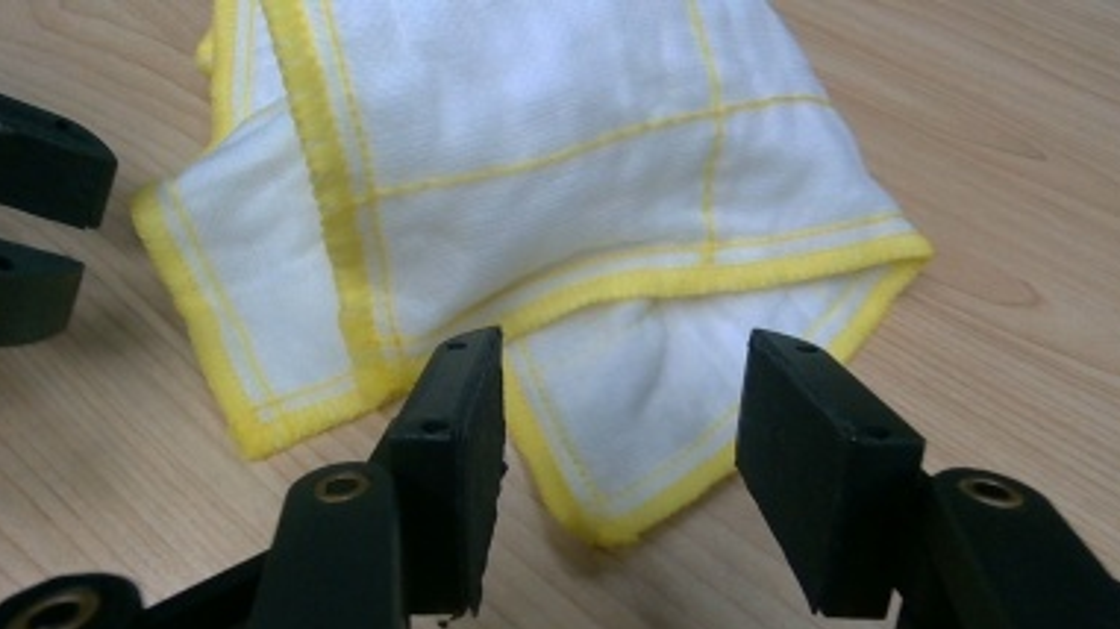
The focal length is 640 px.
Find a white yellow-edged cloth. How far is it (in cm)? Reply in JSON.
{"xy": [560, 169], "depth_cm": 13.8}
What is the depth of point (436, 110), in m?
0.126
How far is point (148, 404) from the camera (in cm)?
15.3
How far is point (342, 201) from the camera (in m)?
0.126
